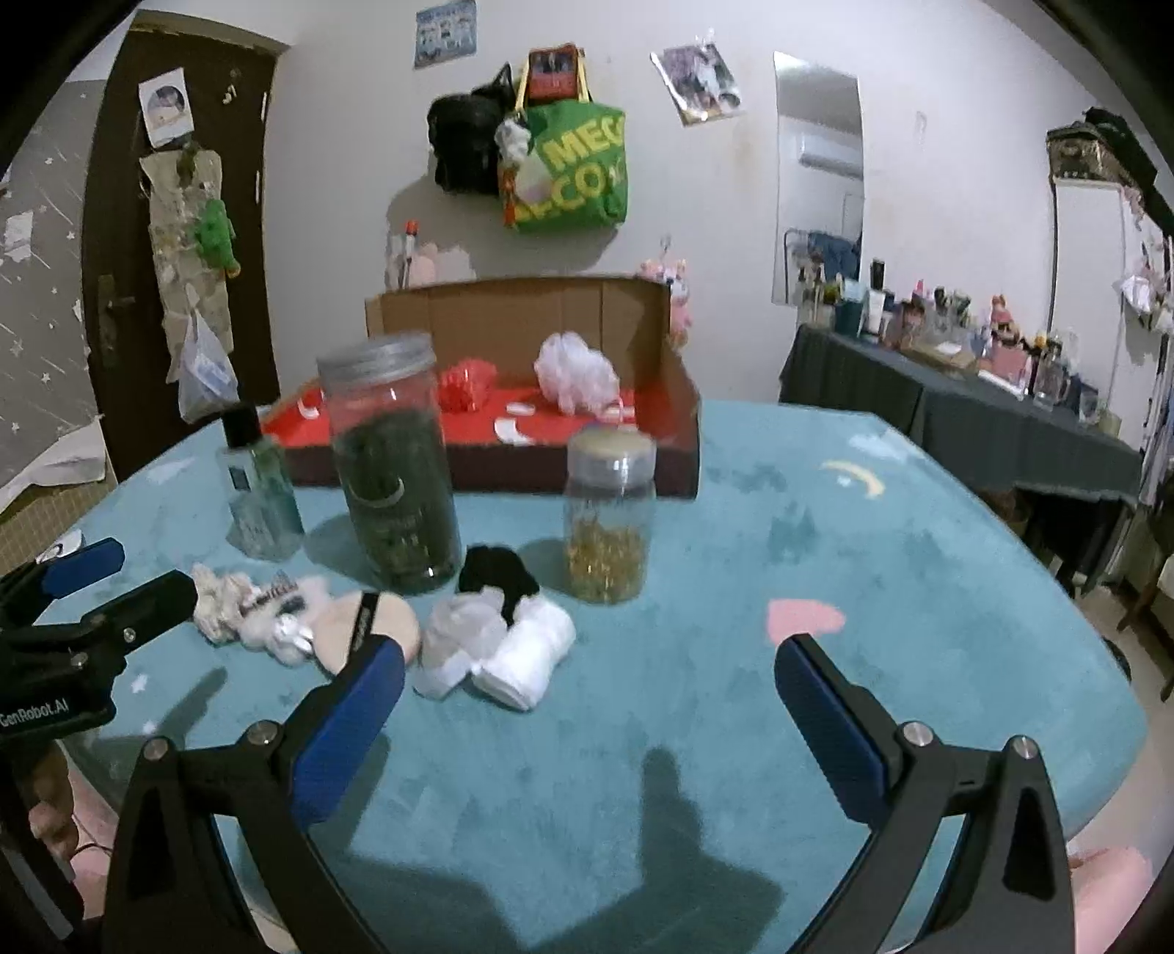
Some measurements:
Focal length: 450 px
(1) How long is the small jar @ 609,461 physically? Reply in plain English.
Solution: It measures roughly 8.5 centimetres.
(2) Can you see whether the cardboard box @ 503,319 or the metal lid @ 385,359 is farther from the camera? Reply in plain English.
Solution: The farther one is the cardboard box.
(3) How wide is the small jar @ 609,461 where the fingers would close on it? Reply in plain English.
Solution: It's about 4.1 centimetres across.
